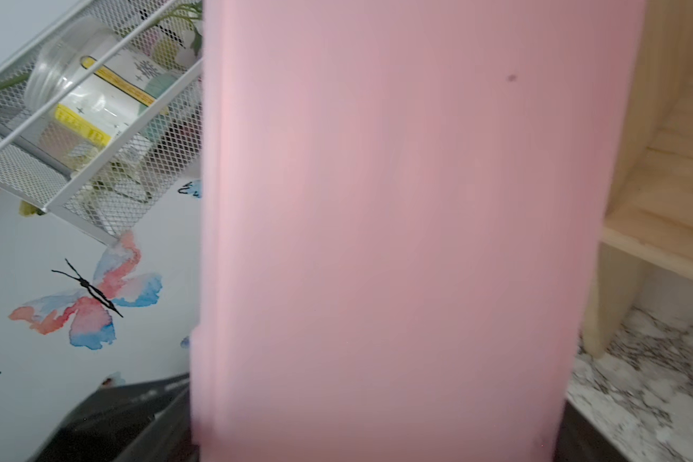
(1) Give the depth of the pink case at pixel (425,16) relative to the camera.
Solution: about 5.5 cm
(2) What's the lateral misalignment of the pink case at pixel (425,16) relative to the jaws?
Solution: right by 1.0 cm
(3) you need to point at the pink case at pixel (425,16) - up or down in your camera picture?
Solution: up
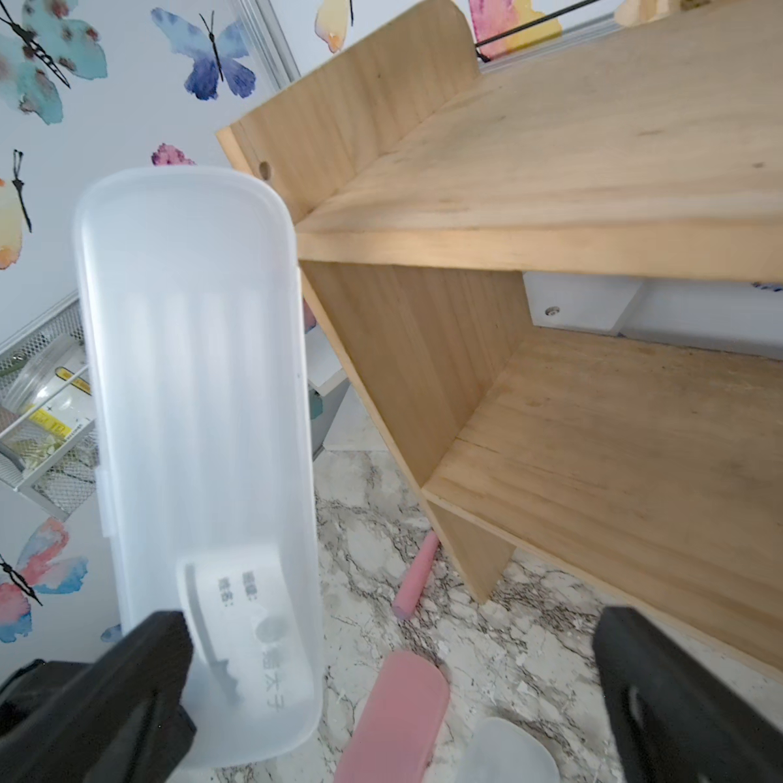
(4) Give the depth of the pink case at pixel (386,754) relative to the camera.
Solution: about 43.0 cm
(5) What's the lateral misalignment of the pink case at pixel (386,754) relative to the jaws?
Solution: right by 0.5 cm
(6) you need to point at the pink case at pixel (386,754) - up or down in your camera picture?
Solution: down
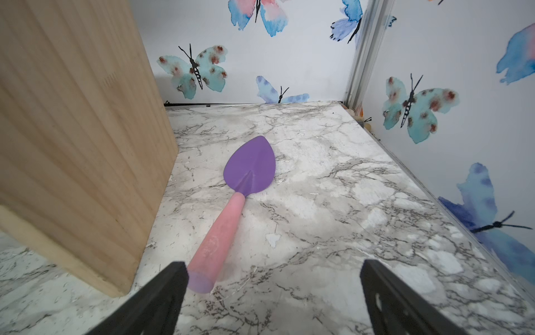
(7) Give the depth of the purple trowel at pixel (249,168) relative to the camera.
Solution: about 26.7 cm
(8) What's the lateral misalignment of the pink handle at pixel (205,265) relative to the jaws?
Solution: left by 5.0 cm
